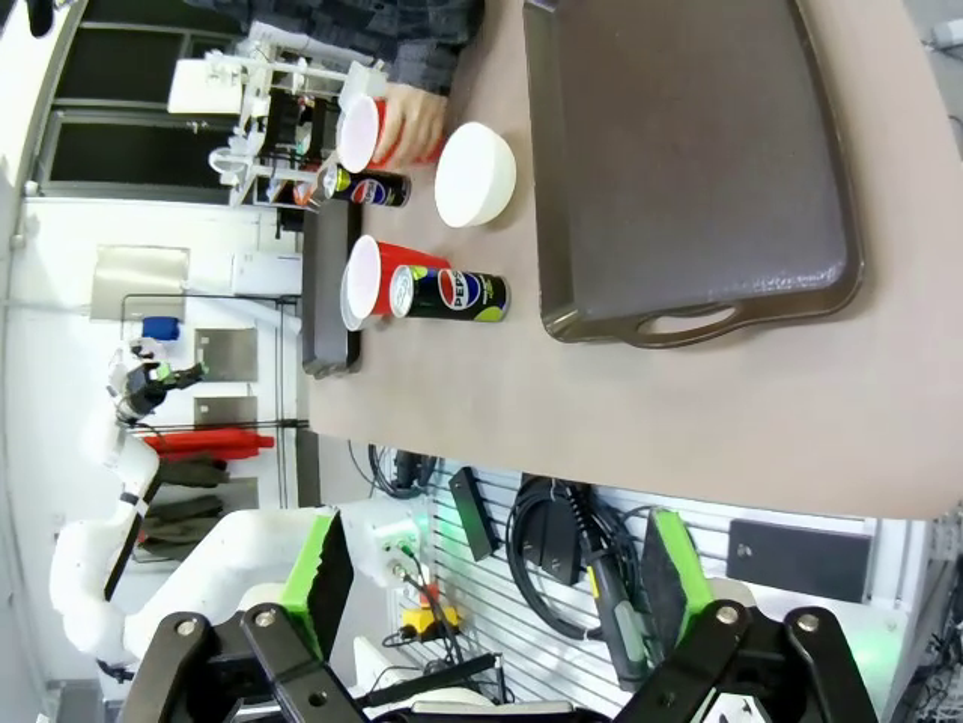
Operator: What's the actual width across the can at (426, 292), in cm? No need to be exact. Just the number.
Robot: 5
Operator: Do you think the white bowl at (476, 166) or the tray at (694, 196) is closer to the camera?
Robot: tray
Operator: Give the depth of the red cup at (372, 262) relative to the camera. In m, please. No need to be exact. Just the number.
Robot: 0.61
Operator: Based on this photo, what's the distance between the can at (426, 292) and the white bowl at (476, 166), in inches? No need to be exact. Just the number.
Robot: 6
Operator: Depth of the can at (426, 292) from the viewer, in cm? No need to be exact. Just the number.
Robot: 51
